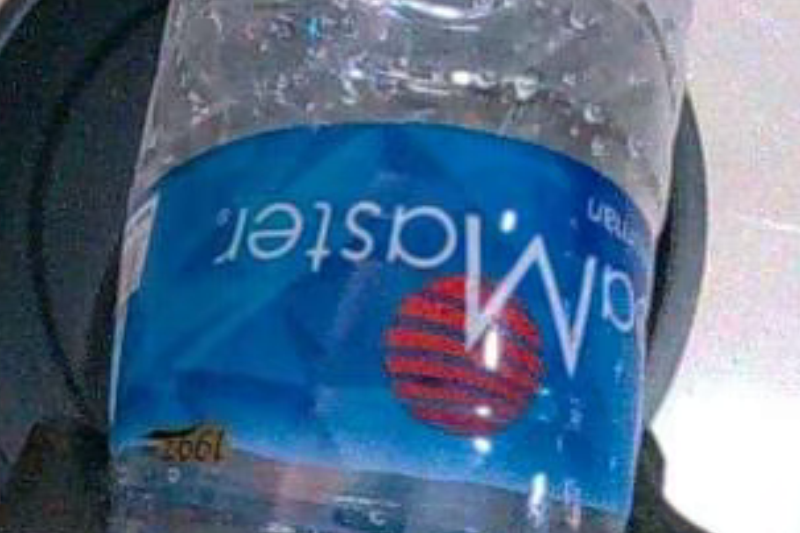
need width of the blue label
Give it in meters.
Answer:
0.025 meters
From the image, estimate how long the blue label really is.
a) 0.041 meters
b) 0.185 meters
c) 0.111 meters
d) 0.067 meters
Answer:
a) 0.041 meters
